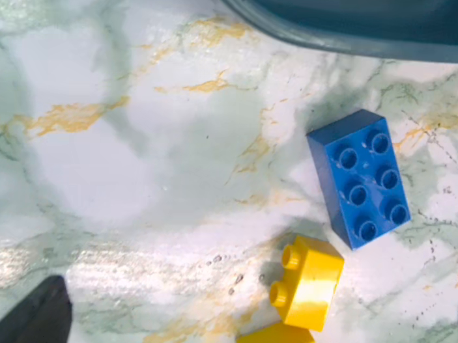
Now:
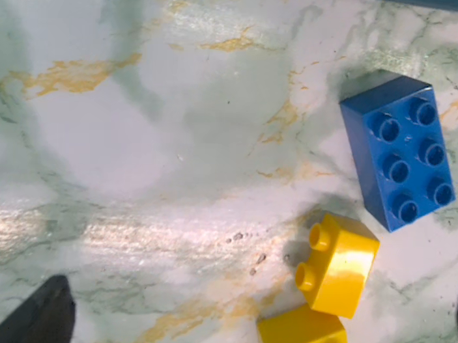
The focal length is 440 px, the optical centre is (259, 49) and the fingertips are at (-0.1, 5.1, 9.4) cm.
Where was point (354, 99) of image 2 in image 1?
[319, 132]
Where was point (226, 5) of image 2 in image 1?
[204, 52]
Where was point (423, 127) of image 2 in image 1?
[378, 155]
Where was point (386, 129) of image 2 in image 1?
[345, 157]
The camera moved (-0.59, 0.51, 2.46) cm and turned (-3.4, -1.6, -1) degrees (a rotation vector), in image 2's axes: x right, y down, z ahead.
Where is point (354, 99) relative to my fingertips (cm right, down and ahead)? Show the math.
Match in image 1: (319, 132)
Lens distortion: small
With the camera's turn undone = (319, 132) rotated by (3.4, 1.6, 1) degrees = (330, 107)
Disparity in x = 330 - 354 = -24 px
Pixels from centre = 330 - 259 = 71 px
Depth = (focal length × move right - pixels from centre × move ahead) / disparity = (440 × (-0.59) - 71 × 2.46) / (-24) = (-259.6 - 174.66) / (-24) = -434.26 / (-24) = 18.1 cm
Right of the camera = (x - centre x) × depth / focal length = (354 - 259) × 18.1 / 440 = 3.9 cm
Down from the camera = (y - centre y) × depth / focal length = (99 - 49) × 18.1 / 440 = 2.1 cm
From the fingertips = (right, down, depth) - fingertips = (3.9, 2.1, 18.1) - (-0.1, 5.1, 9.4) = (4.0, -3.0, 8.7) cm
If I closed now, would that point be between the fingertips? no
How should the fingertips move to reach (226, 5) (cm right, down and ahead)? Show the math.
Match in image 1: (204, 52)
Lens distortion: small, but non-square pixels can throw off triangulation
Estimated depth ≈ 16.5 cm
Right of the camera ≈ -1.2 cm
Down from the camera ≈ -1.5 cm
From the fingertips = (right, down, depth) - fingertips = (-1.2, -1.5, 16.5) - (-0.1, 5.1, 9.4) = (-1.1, -6.6, 7.1) cm
If I closed now, would that point be between the fingertips? no
